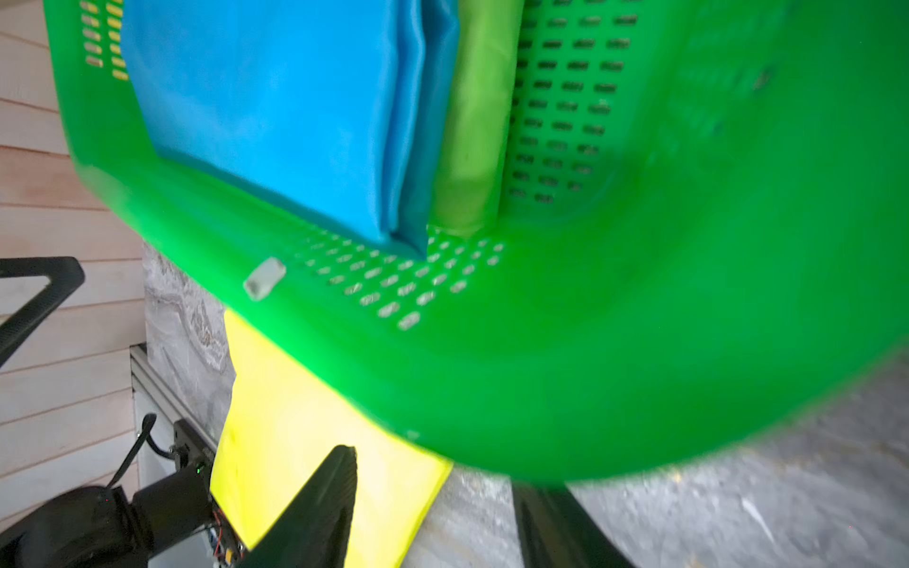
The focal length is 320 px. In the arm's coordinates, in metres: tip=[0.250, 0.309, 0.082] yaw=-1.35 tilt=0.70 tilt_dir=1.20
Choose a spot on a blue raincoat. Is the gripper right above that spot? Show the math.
Blue raincoat: at (270, 109)
Spot straight below the gripper: (524, 384)
Error right in the image ≈ -0.072 m
Error up in the image ≈ 0.107 m
Image right, in the arm's axes = (cos(yaw), sin(yaw)) = (cos(-1.35), sin(-1.35)) = (0.219, -0.976)
Image up, in the arm's axes = (-sin(yaw), cos(yaw)) = (0.976, 0.219)
Move = error right × image right + error up × image up = -0.072 × (0.219, -0.976) + 0.107 × (0.976, 0.219) = (0.089, 0.094) m
Target = tip + move = (0.250, 0.309) + (0.089, 0.094) = (0.339, 0.403) m
Length of the move = √(0.089² + 0.094²) = 0.129 m
Lined up (within 0.02 m)? 0.129 ≥ 0.02, so no
